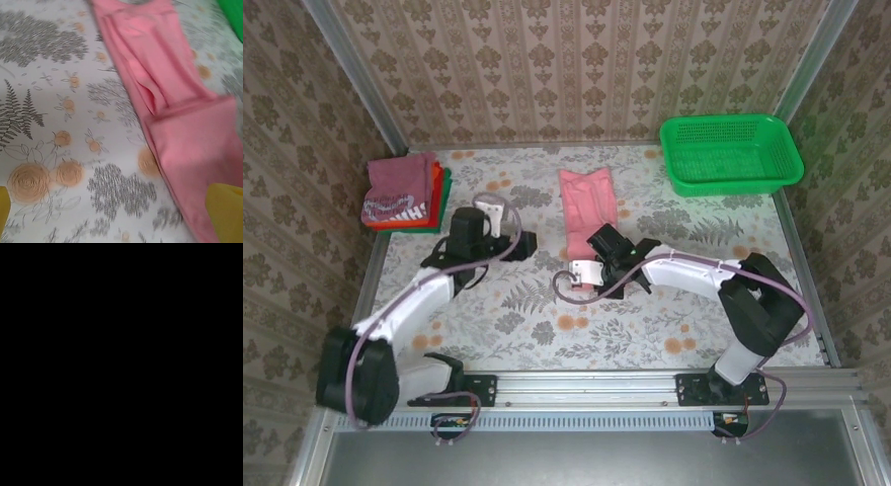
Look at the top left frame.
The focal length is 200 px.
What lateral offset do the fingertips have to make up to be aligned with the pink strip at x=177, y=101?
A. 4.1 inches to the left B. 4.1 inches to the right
B
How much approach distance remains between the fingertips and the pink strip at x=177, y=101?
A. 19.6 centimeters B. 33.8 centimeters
A
